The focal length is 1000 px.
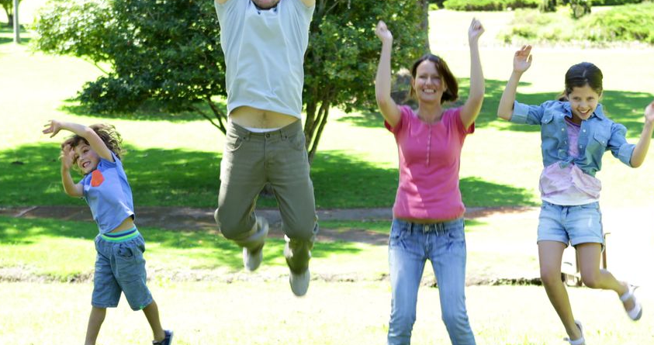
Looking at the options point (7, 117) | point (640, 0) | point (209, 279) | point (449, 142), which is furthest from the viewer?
point (640, 0)

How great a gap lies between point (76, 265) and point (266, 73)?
28.1 ft

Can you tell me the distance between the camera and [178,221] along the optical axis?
704 inches

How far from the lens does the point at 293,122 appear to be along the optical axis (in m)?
6.01

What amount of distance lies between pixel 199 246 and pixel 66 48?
1284cm

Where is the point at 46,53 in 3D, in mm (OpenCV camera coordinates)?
(-8485, -3609, 30210)

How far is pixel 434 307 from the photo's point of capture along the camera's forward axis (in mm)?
11114

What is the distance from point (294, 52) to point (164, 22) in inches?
490

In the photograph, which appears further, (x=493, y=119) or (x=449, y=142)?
(x=493, y=119)

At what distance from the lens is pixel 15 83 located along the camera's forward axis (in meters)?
38.6

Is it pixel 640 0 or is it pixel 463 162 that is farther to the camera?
pixel 640 0

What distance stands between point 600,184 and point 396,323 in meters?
1.51

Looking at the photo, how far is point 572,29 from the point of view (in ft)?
167

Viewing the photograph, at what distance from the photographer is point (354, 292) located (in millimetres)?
12558

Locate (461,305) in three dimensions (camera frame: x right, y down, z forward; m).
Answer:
(0.73, 0.72, 5.40)

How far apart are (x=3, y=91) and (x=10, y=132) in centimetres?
865

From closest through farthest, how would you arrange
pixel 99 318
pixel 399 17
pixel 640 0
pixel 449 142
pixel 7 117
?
1. pixel 449 142
2. pixel 99 318
3. pixel 399 17
4. pixel 7 117
5. pixel 640 0

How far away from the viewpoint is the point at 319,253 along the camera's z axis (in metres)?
14.8

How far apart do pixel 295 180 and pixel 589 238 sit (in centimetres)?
177

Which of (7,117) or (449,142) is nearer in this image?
(449,142)

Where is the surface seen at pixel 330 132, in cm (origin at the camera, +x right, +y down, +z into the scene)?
(12, -118, 2977)

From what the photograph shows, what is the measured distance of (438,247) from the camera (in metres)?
5.41

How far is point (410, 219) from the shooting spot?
5416 millimetres
